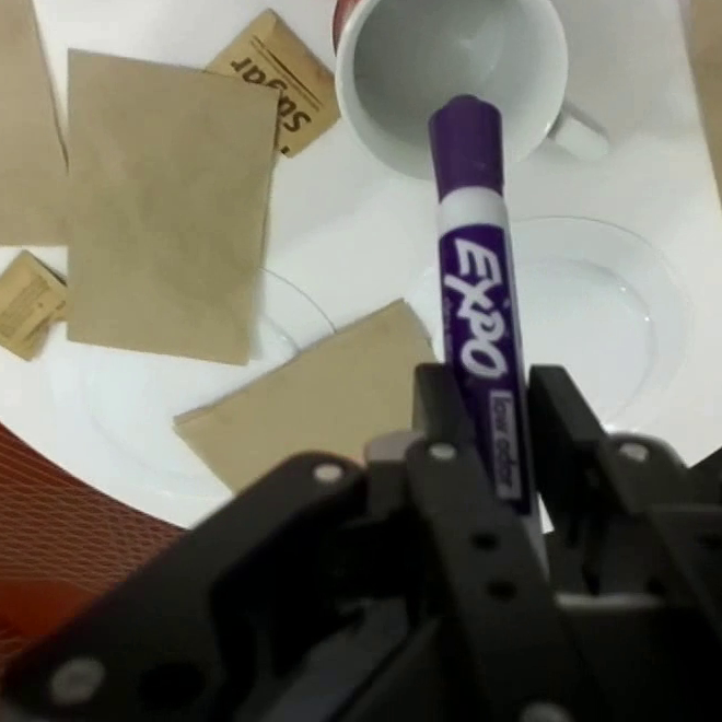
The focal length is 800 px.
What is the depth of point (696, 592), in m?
0.088
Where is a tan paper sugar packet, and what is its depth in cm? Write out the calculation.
Position in the image: (292, 89)
Edge pixels: (238, 35), (323, 133)
Size in the image = √((323 − 238)² + (133 − 35)²) = 130 px
Real size ≈ 6.3 cm
Distance from the camera = focal length × real size / size in the image = 800 × 6.3 / 130 = 38.8 cm
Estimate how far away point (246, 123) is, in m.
0.413
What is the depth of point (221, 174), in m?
0.427
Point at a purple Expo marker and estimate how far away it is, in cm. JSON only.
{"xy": [474, 261], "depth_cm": 16.9}
